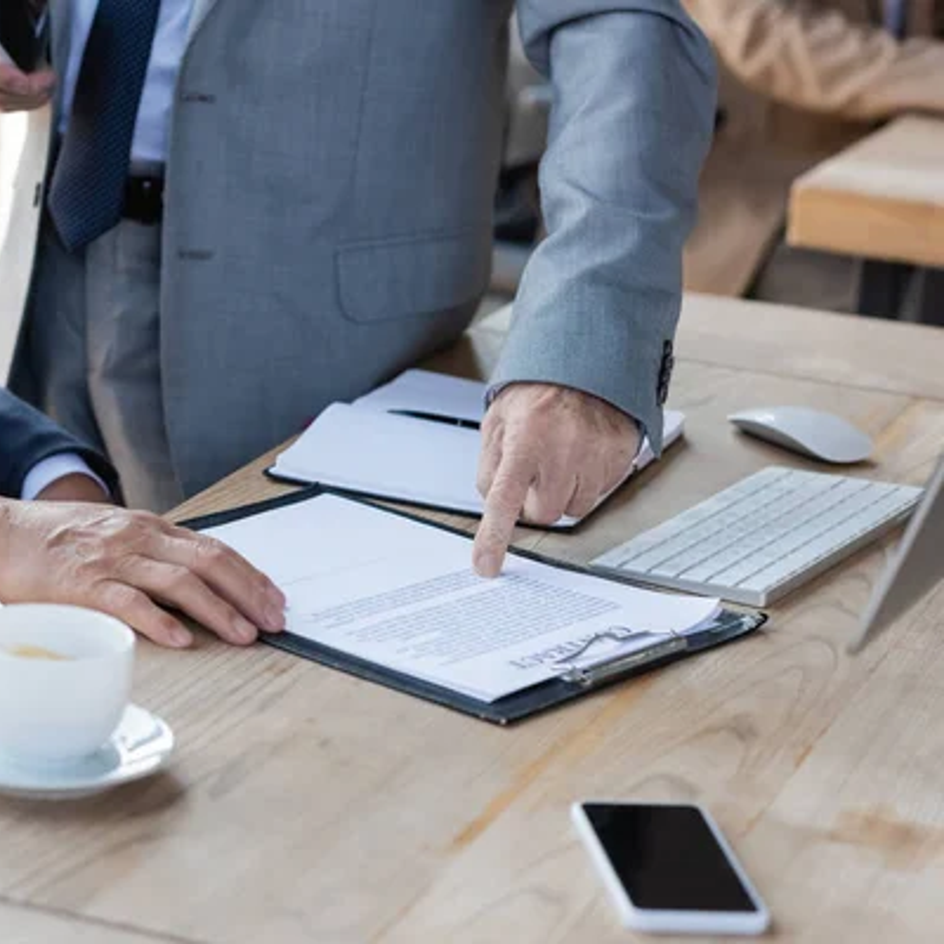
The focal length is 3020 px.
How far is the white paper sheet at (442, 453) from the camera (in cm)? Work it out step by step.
Edge pixels: (269, 474), (682, 417)
Actual size across the view ≈ 32.9 cm
Size in the image = √((682 − 269)² + (474 − 417)²) = 417 px
Distance from the camera = focal length × actual size / size in the image = 3020 × 32.9 / 417 = 238.3 cm
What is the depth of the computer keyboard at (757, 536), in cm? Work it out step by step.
Edge pixels: (590, 565), (921, 488)
Actual size across the view ≈ 25.0 cm
Size in the image = √((921 − 590)² + (565 − 488)²) = 340 px
Distance from the camera = focal length × actual size / size in the image = 3020 × 25.0 / 340 = 222.1 cm
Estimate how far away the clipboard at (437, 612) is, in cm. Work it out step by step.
Edge pixels: (189, 519), (678, 660)
Actual size across the view ≈ 32.1 cm
Size in the image = √((678 − 189)² + (660 − 519)²) = 509 px
Distance from the camera = focal length × actual size / size in the image = 3020 × 32.1 / 509 = 190.5 cm
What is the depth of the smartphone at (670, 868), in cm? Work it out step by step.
Edge pixels: (573, 805), (769, 928)
Actual size across the view ≈ 12.5 cm
Size in the image = √((769 − 573)² + (928 − 805)²) = 231 px
Distance from the camera = focal length × actual size / size in the image = 3020 × 12.5 / 231 = 163.4 cm
